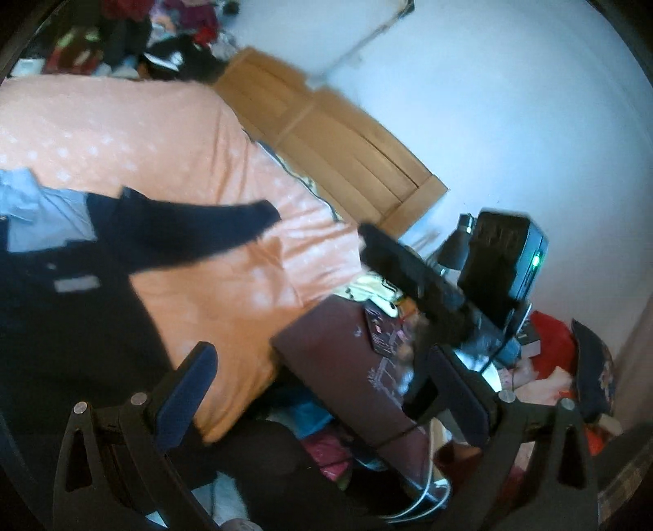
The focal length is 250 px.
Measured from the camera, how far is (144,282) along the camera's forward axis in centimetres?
38.4

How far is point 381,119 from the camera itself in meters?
0.99

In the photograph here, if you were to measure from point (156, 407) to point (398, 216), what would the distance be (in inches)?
43.62

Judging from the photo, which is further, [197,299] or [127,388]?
[197,299]

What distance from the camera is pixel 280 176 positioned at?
32.38 inches

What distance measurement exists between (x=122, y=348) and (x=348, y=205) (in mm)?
1013

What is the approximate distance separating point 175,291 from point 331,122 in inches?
37.92

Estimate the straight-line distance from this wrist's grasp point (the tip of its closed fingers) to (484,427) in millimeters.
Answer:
90

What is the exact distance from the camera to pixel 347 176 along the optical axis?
3.470 ft

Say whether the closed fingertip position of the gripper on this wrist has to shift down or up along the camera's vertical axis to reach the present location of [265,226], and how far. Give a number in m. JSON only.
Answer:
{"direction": "up", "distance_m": 0.163}

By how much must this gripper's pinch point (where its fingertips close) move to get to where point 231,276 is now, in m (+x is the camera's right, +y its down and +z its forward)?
(-0.213, -0.027, 0.418)

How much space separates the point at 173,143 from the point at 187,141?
2.09 inches

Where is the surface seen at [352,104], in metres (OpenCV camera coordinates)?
(0.127, -0.762, 0.955)

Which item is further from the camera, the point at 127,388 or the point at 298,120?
the point at 298,120

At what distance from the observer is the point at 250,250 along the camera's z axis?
0.62 m

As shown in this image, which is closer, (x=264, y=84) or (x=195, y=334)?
(x=195, y=334)

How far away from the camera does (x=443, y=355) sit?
3.86 inches

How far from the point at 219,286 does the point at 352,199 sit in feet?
2.50

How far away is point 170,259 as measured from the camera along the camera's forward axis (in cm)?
45.5

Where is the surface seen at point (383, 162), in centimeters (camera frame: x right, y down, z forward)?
(25.5, -48.2, 101.1)

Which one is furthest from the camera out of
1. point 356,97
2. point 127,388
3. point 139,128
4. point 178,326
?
point 356,97

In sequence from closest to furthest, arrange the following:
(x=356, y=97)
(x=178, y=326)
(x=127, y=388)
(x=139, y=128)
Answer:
(x=127, y=388) → (x=178, y=326) → (x=139, y=128) → (x=356, y=97)

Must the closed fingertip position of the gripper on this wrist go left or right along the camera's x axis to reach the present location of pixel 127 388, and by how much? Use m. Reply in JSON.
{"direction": "left", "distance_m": 0.283}

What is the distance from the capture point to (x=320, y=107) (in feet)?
3.22

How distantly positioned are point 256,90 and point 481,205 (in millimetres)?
1269

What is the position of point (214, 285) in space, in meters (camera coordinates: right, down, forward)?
(-0.239, 0.027, 0.511)

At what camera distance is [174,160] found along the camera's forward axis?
2.017 ft
